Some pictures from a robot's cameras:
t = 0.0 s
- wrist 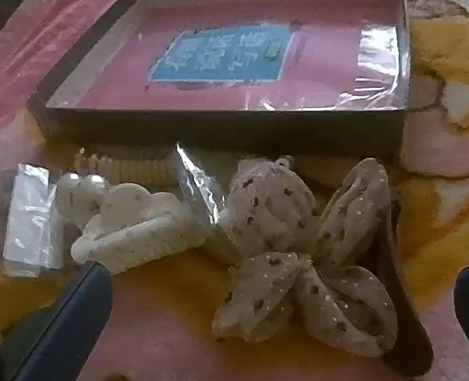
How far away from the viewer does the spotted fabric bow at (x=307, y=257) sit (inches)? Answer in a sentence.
It's about 7.9 in away.
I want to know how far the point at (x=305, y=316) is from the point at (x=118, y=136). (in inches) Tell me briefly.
Approximately 7.8 in.
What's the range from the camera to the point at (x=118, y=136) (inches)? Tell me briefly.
12.2 in or so.
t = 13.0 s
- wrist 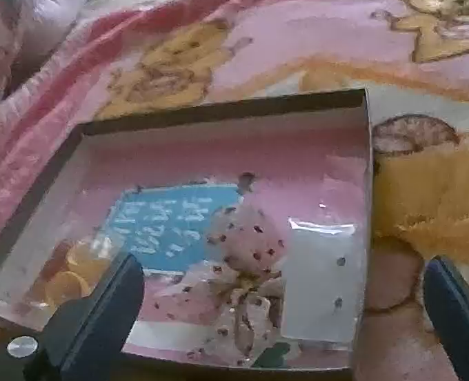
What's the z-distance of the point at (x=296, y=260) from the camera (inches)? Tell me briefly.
Roughly 9.3 in.
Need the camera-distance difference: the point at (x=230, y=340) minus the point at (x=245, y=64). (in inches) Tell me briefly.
-10.4 in.
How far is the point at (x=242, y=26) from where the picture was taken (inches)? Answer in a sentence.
I'd estimate 21.8 in.
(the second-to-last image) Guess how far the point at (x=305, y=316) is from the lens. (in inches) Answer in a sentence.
The depth is 7.3 in.
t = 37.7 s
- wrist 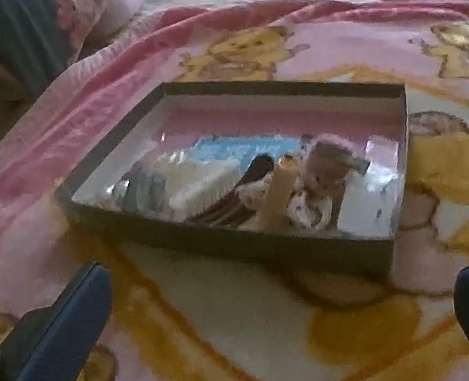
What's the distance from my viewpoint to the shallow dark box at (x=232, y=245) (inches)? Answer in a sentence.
I'd estimate 12.3 in.
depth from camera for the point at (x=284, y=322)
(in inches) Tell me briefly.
Close to 10.7 in.
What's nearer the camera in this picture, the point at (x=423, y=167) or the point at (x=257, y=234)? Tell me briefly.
Looks like the point at (x=257, y=234).
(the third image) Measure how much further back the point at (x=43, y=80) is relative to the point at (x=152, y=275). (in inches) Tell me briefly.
About 10.9 in further away.
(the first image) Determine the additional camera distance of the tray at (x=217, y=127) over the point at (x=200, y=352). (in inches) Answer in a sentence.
It's 2.9 in farther away.
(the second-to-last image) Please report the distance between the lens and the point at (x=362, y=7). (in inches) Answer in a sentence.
It's about 19.3 in away.
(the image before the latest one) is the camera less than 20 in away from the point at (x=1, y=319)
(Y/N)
Y
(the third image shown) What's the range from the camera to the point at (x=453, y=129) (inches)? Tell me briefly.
15.6 in or so.
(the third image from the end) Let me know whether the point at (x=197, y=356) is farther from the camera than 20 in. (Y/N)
N
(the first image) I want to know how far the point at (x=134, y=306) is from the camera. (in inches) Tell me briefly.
Approximately 8.8 in.
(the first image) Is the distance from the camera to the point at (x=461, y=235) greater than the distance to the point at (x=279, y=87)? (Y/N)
N
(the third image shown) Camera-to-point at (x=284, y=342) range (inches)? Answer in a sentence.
The point at (x=284, y=342) sits about 10.2 in away.
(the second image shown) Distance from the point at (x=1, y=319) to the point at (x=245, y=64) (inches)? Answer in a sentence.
I get 14.6 in.
